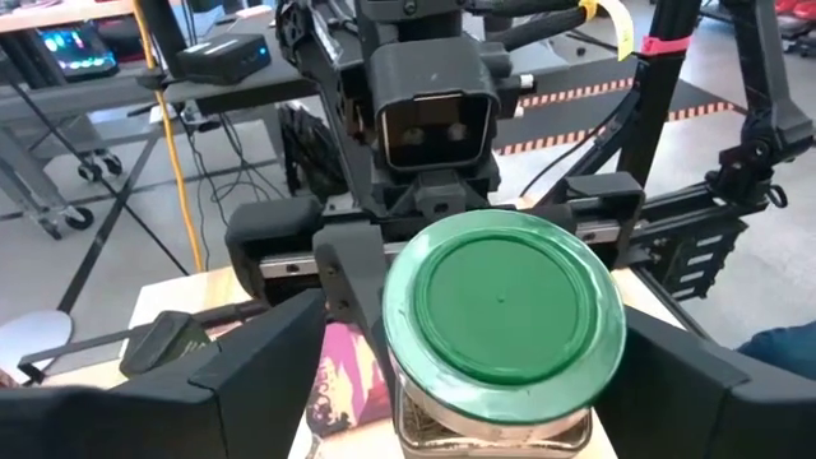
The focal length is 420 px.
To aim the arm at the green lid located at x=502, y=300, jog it 0.006 m to the right and 0.019 m up.
